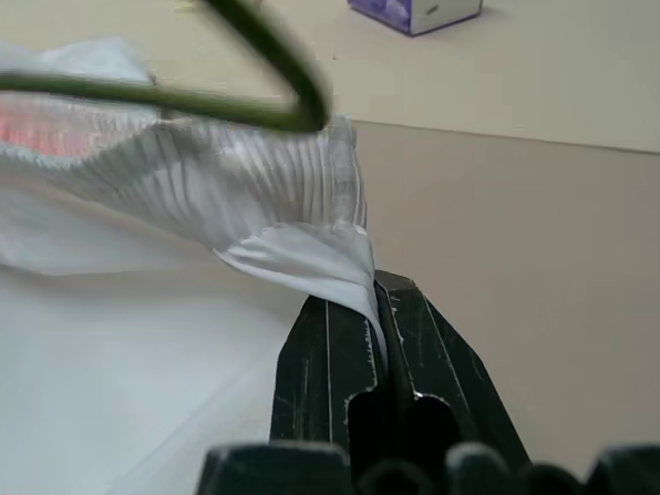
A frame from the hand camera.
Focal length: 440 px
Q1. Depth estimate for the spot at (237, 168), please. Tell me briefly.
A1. The distance from the camera to the spot at (237, 168) is 3.4 in.

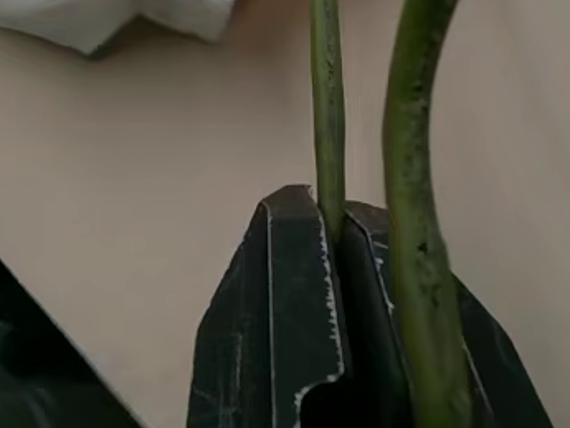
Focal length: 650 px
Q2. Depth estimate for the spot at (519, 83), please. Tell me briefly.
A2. The distance from the camera to the spot at (519, 83) is 8.3 in.

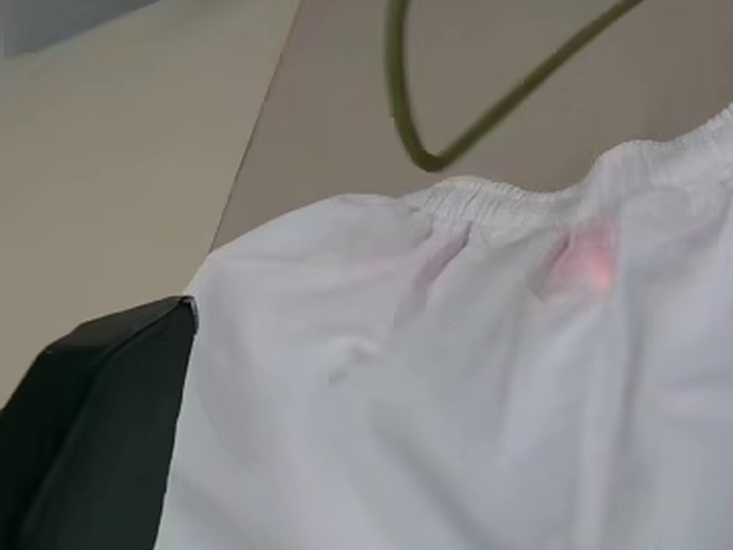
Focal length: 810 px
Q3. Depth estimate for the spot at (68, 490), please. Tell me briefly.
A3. The distance from the camera to the spot at (68, 490) is 2.7 in.

